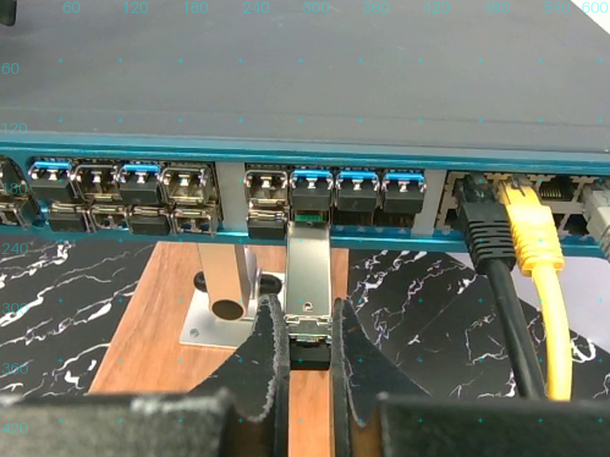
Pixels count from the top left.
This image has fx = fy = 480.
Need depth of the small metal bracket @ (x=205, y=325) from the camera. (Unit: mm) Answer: 468
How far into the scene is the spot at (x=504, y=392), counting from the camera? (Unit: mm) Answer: 438
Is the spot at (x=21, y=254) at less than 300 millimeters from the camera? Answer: no
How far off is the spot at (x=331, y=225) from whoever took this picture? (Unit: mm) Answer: 166
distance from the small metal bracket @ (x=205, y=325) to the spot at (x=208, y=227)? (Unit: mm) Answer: 320
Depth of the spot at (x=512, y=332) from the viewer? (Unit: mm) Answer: 119
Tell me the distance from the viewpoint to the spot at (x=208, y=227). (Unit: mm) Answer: 169
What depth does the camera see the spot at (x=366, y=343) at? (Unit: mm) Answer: 105
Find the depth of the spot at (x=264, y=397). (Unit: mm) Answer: 75
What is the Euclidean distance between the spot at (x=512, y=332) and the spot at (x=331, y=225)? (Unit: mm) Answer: 70
